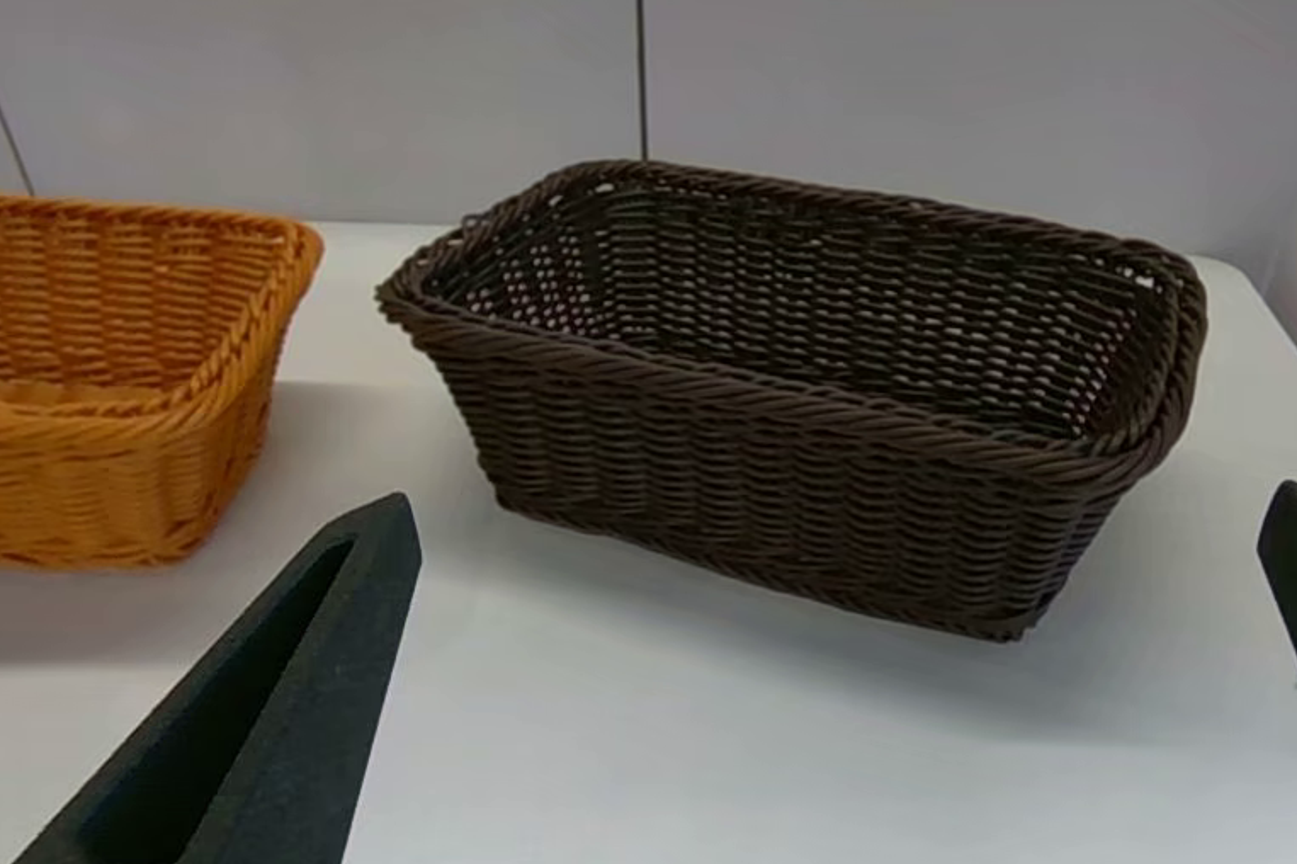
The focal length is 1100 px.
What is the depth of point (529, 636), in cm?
38.8
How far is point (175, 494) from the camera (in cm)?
38.1
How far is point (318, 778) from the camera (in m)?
0.093
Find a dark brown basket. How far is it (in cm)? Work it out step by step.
Location: (843, 463)
Edge pixels: (382, 303), (1160, 459)
Size in pixels = √((1160 - 382)² + (459 - 303)²) = 793 px
Real size ≈ 26.6 cm
Depth = focal length × real size / size in pixels = 1100 × 26.6 / 793 = 36.9 cm
